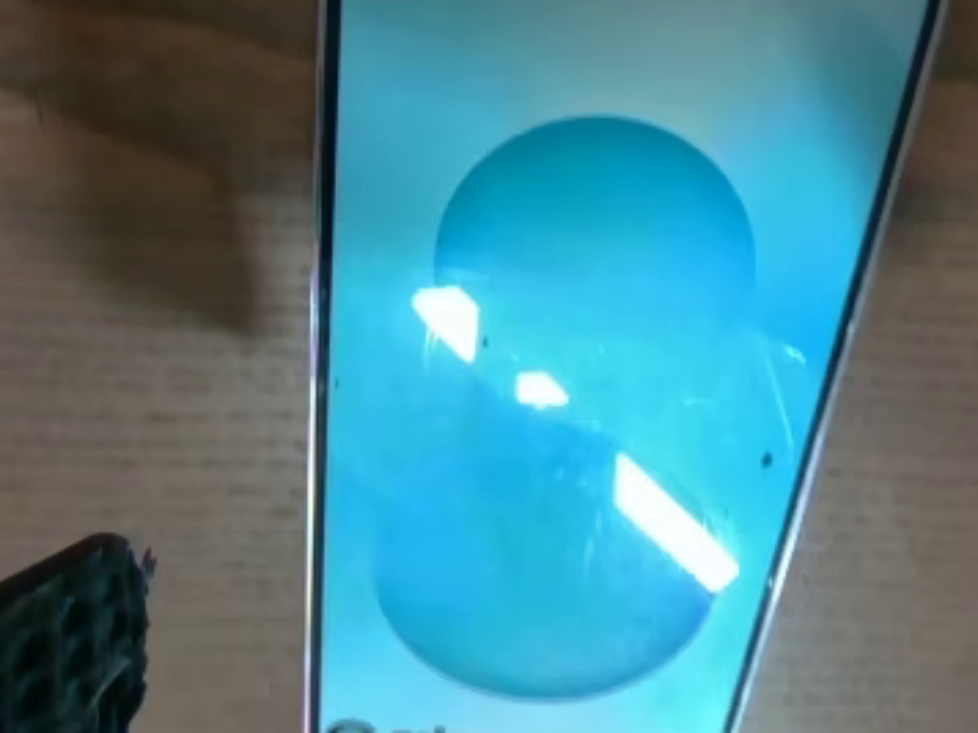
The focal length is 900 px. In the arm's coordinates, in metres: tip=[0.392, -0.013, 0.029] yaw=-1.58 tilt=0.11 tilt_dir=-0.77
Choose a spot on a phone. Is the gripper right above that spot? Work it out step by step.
Phone: at (627, 56)
Spot straight below the gripper: (548, 443)
Offset right in the picture: about 0.010 m
Offset up in the picture: about 0.052 m
Picture right, in the arm's axes = (cos(yaw), sin(yaw)) = (cos(-1.58), sin(-1.58)) = (-0.009, -1.000)
Picture up, in the arm's axes = (-sin(yaw), cos(yaw)) = (1.000, -0.009)
Move = offset right * picture right + offset up * picture up = 0.010 * (-0.009, -1.000) + 0.052 * (1.000, -0.009) = (0.052, -0.010) m
Target = tip + move = (0.392, -0.013) + (0.052, -0.010) = (0.444, -0.023) m
Length of the move = sqrt(0.052^2 + (-0.010)^2) = 0.053 m
Lined up (within 0.02 m)? 0.053 >= 0.02, so no
